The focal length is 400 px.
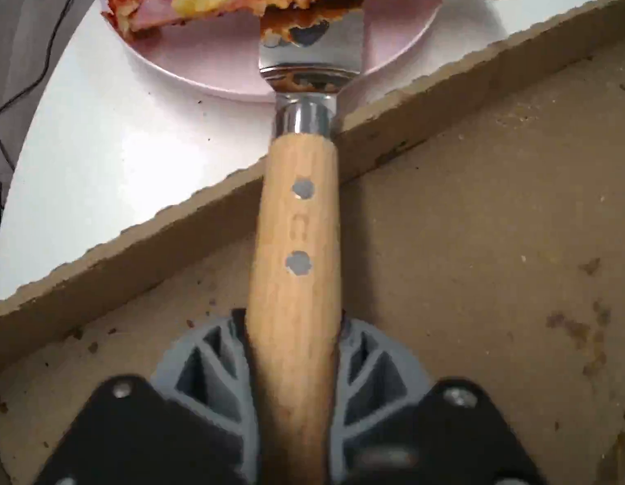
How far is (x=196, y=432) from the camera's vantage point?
68 mm

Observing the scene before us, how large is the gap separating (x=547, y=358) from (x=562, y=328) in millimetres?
15

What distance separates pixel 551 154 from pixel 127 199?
201mm

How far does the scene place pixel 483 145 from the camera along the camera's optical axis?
182mm

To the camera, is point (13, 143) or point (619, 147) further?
point (13, 143)

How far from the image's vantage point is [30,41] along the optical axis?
100.7 cm

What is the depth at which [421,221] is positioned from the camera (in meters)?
0.17

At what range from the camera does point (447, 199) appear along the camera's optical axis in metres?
0.18

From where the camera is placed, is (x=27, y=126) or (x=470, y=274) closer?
(x=470, y=274)

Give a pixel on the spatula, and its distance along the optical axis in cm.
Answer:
(298, 214), 9.9 cm

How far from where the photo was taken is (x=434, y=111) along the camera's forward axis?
157 millimetres

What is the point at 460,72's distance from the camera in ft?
0.46

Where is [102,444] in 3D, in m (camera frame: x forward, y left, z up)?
(0.063, 0.035, -0.035)

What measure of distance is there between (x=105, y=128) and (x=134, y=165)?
25mm

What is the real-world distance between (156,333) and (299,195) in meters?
0.10

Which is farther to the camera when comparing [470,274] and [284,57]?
[470,274]

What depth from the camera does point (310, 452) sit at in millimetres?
93

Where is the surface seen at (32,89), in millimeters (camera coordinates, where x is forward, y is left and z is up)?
(979, 788, 422)
